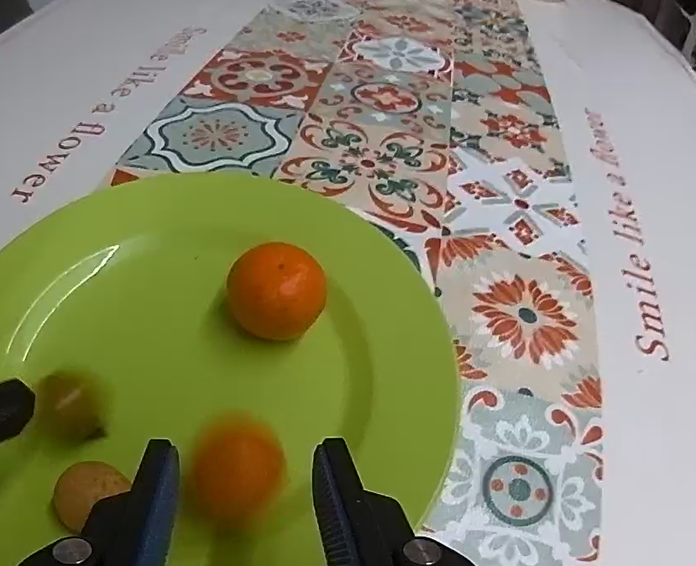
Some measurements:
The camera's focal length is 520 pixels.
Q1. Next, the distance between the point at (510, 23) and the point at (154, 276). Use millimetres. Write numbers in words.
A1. five hundred forty-four millimetres

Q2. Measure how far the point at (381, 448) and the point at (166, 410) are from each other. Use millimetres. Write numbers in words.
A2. eighty-four millimetres

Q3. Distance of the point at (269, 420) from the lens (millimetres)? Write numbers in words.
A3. one hundred ninety-two millimetres

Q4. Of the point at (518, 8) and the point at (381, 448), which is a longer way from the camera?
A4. the point at (518, 8)

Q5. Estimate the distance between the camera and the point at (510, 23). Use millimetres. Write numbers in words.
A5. five hundred fifty-nine millimetres

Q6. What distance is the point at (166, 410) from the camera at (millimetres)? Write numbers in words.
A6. one hundred eighty-nine millimetres

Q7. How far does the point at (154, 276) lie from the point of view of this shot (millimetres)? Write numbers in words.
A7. two hundred thirty millimetres

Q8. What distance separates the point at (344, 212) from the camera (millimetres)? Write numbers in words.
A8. two hundred fifty millimetres

